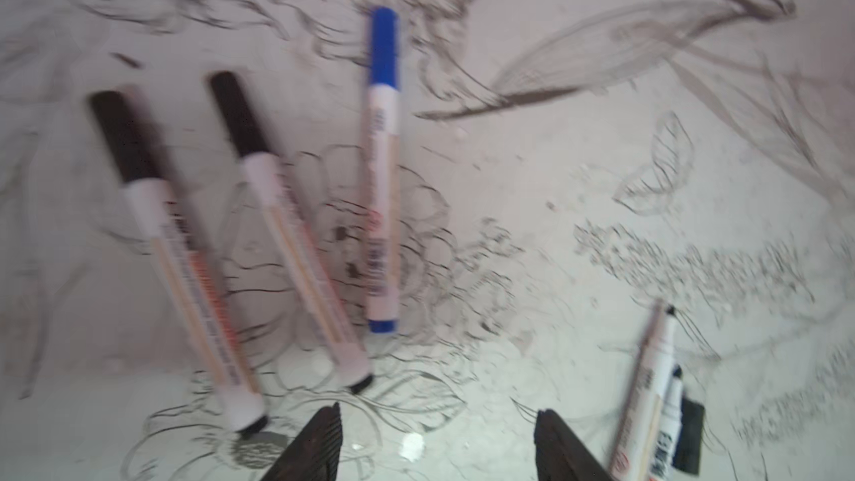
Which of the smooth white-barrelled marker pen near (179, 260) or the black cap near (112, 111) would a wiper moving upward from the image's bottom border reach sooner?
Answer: the smooth white-barrelled marker pen
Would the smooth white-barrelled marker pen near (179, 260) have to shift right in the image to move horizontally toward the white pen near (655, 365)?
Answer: yes
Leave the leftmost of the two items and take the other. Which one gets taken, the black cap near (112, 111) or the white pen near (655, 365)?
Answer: the white pen
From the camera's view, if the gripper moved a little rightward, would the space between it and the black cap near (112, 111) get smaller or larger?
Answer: larger
